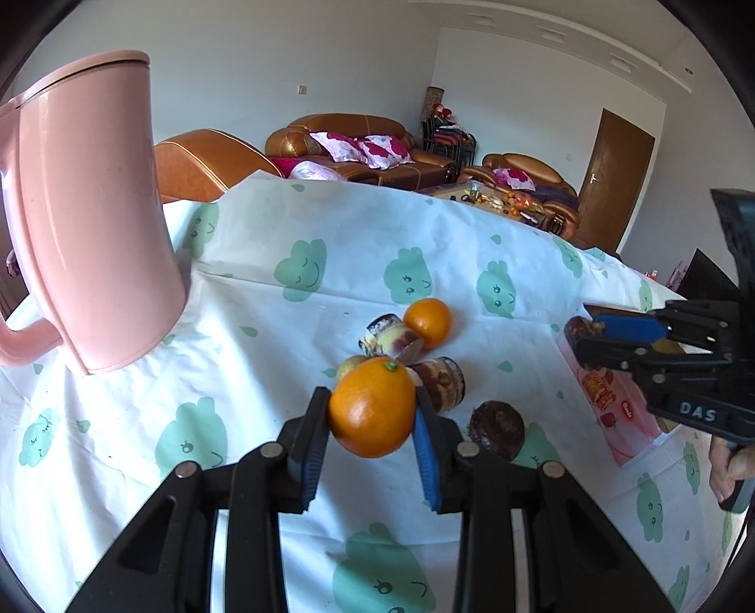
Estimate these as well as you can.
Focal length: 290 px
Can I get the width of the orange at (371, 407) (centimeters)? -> Approximately 3.1 cm
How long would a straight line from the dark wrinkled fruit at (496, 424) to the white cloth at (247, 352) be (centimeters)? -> Approximately 15.4 cm
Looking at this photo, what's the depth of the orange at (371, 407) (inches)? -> Approximately 3.7 in
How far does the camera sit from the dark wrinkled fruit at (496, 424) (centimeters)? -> Approximately 14.1 cm
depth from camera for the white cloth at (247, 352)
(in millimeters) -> Approximately 171 mm
